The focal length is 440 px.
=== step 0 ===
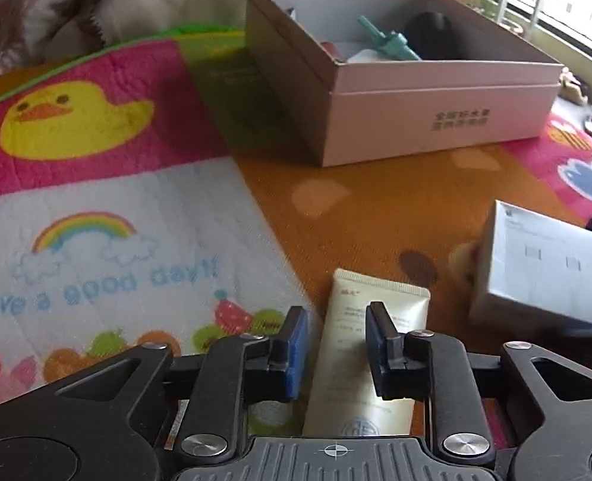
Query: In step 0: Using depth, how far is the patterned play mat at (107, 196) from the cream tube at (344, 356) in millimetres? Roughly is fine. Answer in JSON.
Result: {"answer_mm": 166}
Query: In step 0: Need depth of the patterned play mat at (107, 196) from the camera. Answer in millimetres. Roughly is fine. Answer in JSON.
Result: {"answer_mm": 238}
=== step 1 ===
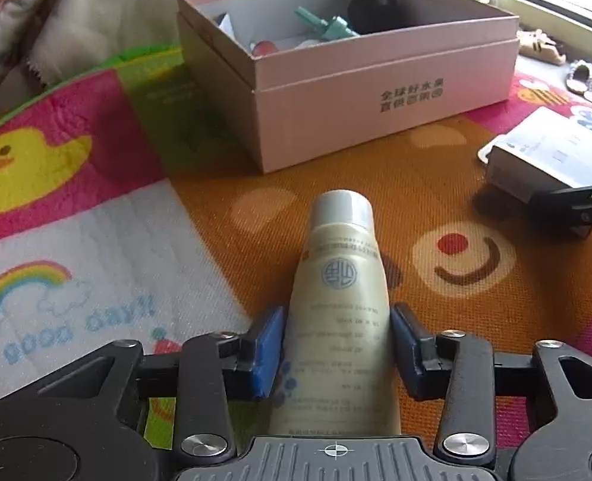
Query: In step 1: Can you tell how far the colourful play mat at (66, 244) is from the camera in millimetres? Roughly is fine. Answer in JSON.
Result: {"answer_mm": 216}
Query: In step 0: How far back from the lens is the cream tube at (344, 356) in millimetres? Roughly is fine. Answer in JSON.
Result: {"answer_mm": 147}
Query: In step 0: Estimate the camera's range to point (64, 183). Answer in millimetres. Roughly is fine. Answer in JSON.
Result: {"answer_mm": 242}
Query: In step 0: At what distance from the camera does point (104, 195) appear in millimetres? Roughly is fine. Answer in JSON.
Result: {"answer_mm": 238}
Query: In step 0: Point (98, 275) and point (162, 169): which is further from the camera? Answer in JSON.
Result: {"answer": "point (162, 169)"}
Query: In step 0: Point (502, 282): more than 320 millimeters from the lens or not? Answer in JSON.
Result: {"answer": false}
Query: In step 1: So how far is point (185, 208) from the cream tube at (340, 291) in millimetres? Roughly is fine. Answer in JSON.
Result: {"answer_mm": 125}
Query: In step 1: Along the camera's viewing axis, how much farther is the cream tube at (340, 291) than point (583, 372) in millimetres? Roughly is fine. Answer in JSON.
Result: {"answer_mm": 61}
